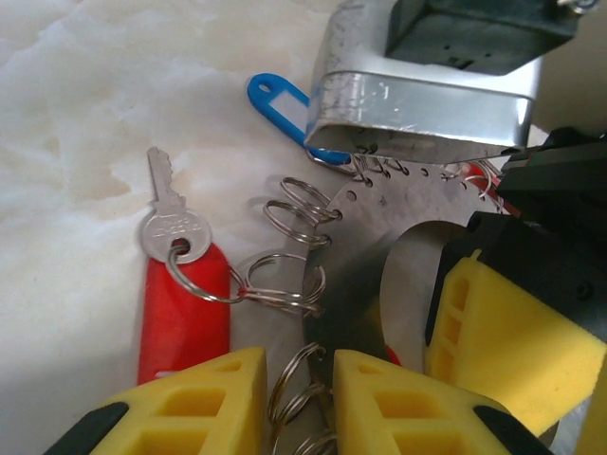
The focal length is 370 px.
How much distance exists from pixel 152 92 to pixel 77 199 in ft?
0.153

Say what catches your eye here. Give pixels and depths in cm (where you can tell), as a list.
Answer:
- keyring (370, 227)
- silver key (171, 226): 10.7 cm
- blue tag (280, 102): 14.6 cm
- shiny silver metal block (427, 95): 6.4 cm
- red tag (182, 318): 9.6 cm

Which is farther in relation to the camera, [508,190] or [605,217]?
[508,190]

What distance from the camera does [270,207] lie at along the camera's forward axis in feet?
0.413

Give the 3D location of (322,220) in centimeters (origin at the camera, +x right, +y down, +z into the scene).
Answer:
(0.8, -0.3, 12.0)

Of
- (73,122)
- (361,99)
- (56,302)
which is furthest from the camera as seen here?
(73,122)

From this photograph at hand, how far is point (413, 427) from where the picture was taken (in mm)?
59

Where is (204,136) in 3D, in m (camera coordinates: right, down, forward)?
(-0.031, -0.032, 0.125)

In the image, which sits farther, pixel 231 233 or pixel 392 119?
pixel 231 233

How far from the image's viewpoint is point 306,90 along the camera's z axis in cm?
16.0

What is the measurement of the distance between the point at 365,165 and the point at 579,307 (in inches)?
3.08

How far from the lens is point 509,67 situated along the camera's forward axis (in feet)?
0.202

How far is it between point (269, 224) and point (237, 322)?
0.034m

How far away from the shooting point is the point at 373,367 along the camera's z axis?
80 mm

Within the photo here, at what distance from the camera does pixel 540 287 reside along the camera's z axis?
0.102 metres

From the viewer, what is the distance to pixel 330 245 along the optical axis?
118 millimetres

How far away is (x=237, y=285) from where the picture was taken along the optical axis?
10.9 cm

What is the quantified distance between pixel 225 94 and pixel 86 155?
0.055 meters
